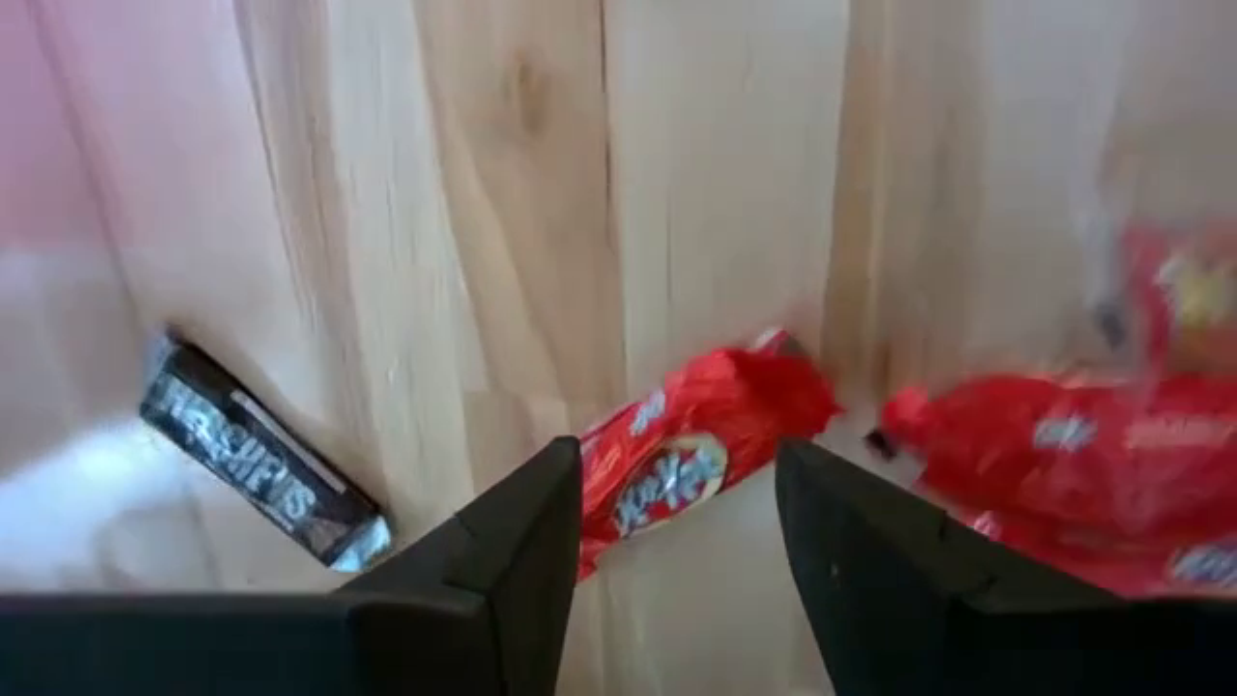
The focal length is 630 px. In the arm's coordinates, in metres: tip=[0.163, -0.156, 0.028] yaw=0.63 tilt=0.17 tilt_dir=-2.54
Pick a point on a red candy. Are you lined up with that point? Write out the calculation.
Red candy: pixel (696, 455)
Spot straight below the gripper: (692, 408)
Gap right in the image ≈ 0.000 m
Gap up in the image ≈ -0.011 m
Image right, in the arm's axes = (cos(yaw), sin(yaw)) = (cos(0.63), sin(0.63)) = (0.808, 0.589)
Image up, in the arm's axes = (-sin(yaw), cos(yaw)) = (-0.589, 0.808)
Move = gap right × image right + gap up × image up = 0.000 × (0.808, 0.589) + (-0.011) × (-0.589, 0.808) = (0.006, -0.009) m
Goal = tip + move = (0.163, -0.156) + (0.006, -0.009) = (0.169, -0.165) m
Length of the move = √(0.006² + (-0.009)²) = 0.011 m
Lined up (within 0.02 m)? 0.011 < 0.02, so yes
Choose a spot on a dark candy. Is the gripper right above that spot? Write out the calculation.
Dark candy: pixel (261, 455)
Spot straight below the gripper: (692, 408)
Gap right in the image ≈ -0.119 m
Gap up in the image ≈ -0.029 m
Image right, in the arm's axes = (cos(yaw), sin(yaw)) = (cos(0.63), sin(0.63)) = (0.808, 0.589)
Image up, in the arm's axes = (-sin(yaw), cos(yaw)) = (-0.589, 0.808)
Move = gap right × image right + gap up × image up = -0.119 × (0.808, 0.589) + (-0.029) × (-0.589, 0.808) = (-0.079, -0.094) m
Goal = tip + move = (0.163, -0.156) + (-0.079, -0.094) = (0.084, -0.250) m
Length of the move = √((-0.079)² + (-0.094)²) = 0.123 m
Lined up (within 0.02 m)? 0.123 ≥ 0.02, so no
